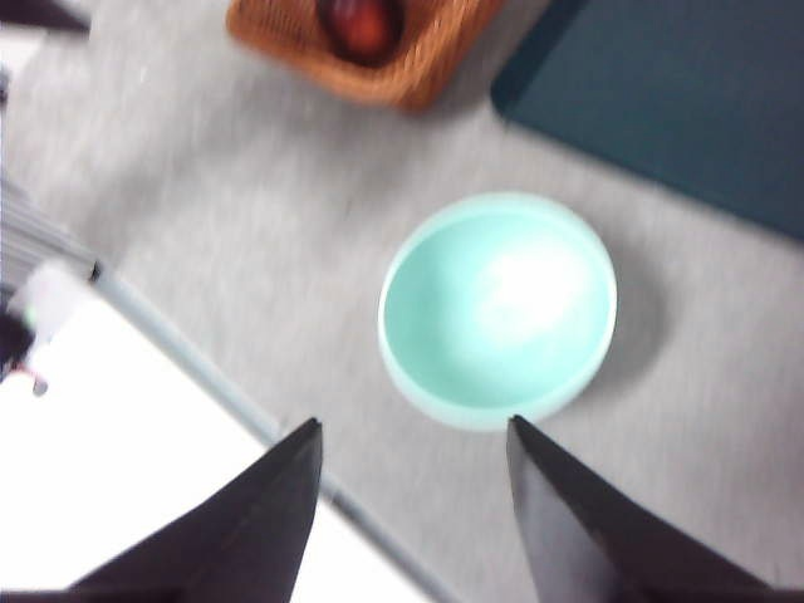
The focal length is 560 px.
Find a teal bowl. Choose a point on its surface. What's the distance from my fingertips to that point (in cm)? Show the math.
Where the fingertips would meet: pixel (416, 435), depth ≈ 12.3 cm
Teal bowl: pixel (499, 308), depth ≈ 33.9 cm
Forward = object depth − fingertip depth = 33.9 − 12.3 = 21.6 cm
Right of the fingertips ≈ 5.1 cm
Down from the fingertips ≈ -2.5 cm
Total distance = √(forward² + right² + down²) = √(21.6² + 5.1² + (-2.5)²) = 22.3 cm
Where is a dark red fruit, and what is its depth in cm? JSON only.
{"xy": [362, 23], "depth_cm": 39.1}
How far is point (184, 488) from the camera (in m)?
0.377
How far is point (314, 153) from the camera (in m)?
0.433
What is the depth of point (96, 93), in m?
0.564
